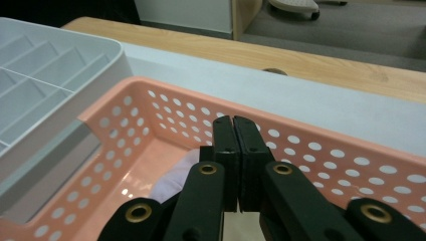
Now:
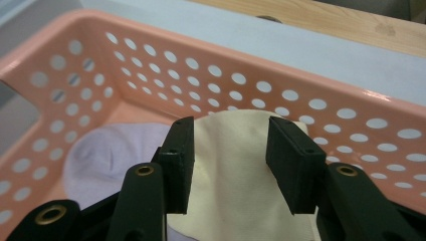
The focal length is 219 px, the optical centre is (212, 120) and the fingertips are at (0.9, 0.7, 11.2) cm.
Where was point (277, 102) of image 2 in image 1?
[285, 145]
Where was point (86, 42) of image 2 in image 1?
[134, 97]
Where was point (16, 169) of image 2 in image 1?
[82, 184]
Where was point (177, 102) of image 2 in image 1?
[196, 139]
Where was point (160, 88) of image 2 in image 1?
[183, 128]
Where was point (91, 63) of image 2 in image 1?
[136, 110]
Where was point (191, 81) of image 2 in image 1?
[206, 123]
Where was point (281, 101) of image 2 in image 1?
[288, 144]
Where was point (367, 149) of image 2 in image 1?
[361, 182]
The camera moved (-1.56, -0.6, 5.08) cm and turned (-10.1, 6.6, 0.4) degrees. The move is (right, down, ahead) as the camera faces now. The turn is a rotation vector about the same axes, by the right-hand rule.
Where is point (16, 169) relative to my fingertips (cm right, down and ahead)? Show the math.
Match in image 1: (82, 184)
Lens distortion: small
With the camera's turn undone = (82, 184) rotated by (10.1, -6.6, -0.4) degrees = (51, 148)
Parallax in x = 51 - 16 = 35 px
Pixels from centre = 51 - 212 = -161 px
Depth = (focal length · move right - pixels from centre · move ahead) / parallax = (219 · (-1.56) - (-161) · 5.08) / 35 = (-341.64 - (-817.88)) / 35 = 476.24 / 35 = 13.6 cm
Right of the camera = (x - centre x) · depth / focal length = (16 - 212) · 13.6 / 219 = -12.2 cm
Down from the camera = (y - centre y) · depth / focal length = (169 - 120) · 13.6 / 219 = 3.0 cm
From the fingertips = (right, down, depth) - fingertips = (-12.2, 3.0, 13.6) - (0.9, 0.7, 11.2) = (-13.1, 2.3, 2.4) cm
Would closing now pinch that exact spot? no
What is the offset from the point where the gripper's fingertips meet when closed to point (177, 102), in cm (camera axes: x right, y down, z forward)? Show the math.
Match in image 1: (196, 139)
Lens distortion: small
With the camera's turn undone = (196, 139) rotated by (10.1, -6.6, -0.4) degrees = (170, 100)
Parallax in x = 170 - 177 = -7 px, too small to triangulate
Depth ≈ 17.5 cm
Right of the camera = (x - centre x) · depth / focal length = (177 - 212) · 17.5 / 219 = -2.8 cm
Down from the camera = (y - centre y) · depth / focal length = (102 - 120) · 17.5 / 219 = -1.4 cm
From the fingertips = (right, down, depth) - fingertips = (-2.8, -1.4, 17.5) - (0.9, 0.7, 11.2) = (-3.7, -2.1, 6.3) cm
Would closing now pinch that exact spot? no
